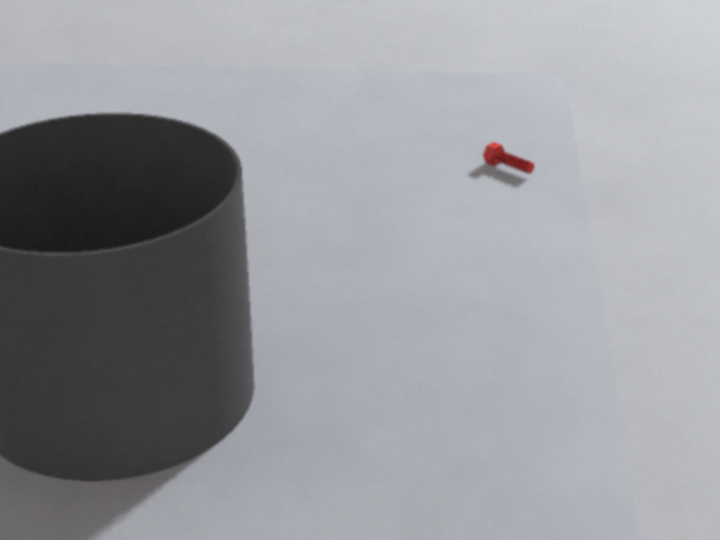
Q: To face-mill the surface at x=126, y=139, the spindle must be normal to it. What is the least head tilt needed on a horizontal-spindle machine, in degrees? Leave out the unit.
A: 0
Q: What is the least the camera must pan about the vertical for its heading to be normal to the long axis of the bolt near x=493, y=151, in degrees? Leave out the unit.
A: 43
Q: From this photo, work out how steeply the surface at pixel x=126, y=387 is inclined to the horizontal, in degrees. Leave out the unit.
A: 89
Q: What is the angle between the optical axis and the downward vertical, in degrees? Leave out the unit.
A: 58
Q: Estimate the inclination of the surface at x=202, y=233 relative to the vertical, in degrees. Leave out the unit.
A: 1
